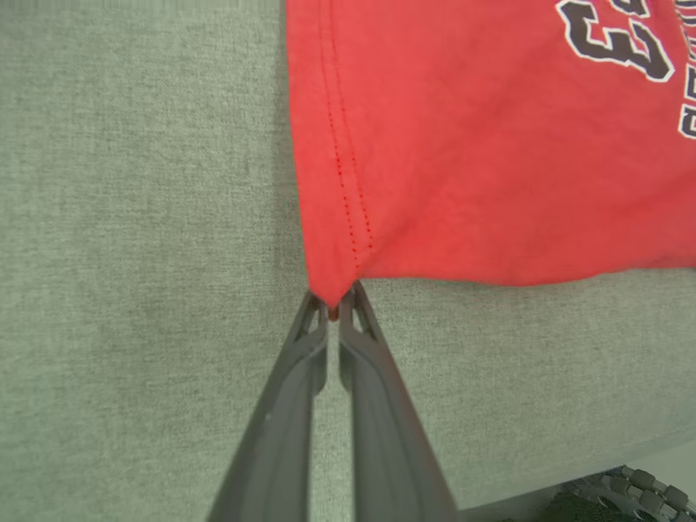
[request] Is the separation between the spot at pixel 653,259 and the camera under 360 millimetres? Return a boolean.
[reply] true
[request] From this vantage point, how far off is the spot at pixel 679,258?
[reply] 173 millimetres
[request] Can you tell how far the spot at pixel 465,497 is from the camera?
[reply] 149 millimetres
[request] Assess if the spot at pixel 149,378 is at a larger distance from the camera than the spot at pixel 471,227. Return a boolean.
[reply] false
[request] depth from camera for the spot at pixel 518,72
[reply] 157 millimetres
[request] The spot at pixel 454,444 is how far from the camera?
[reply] 142 millimetres
